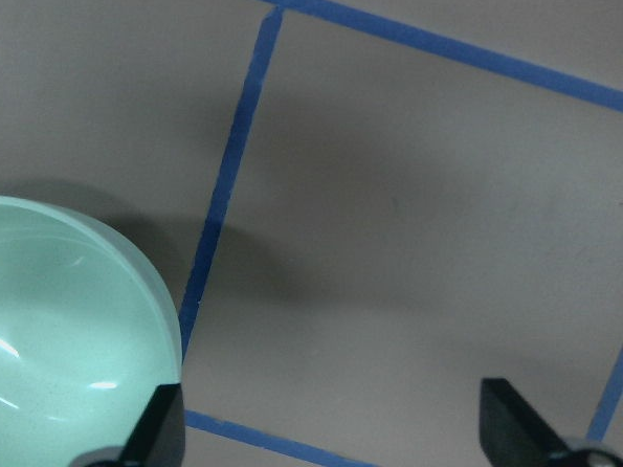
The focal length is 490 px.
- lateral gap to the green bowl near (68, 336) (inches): left: 5.2
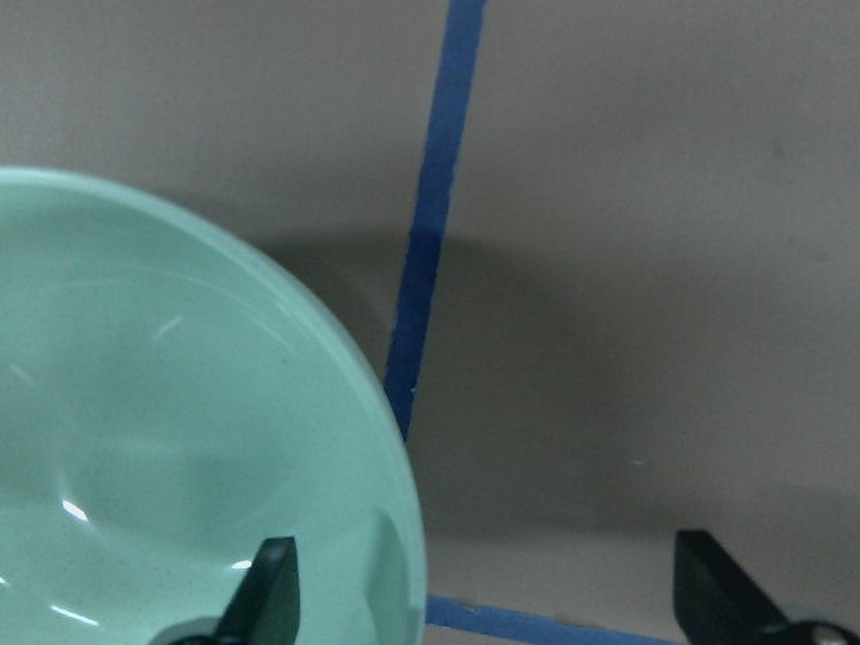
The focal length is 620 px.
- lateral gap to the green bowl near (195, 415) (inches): left: 3.2
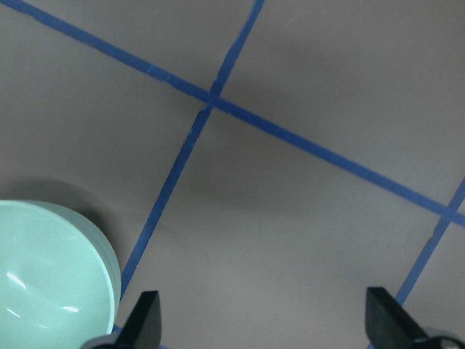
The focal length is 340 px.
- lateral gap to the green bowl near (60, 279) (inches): left: 6.9
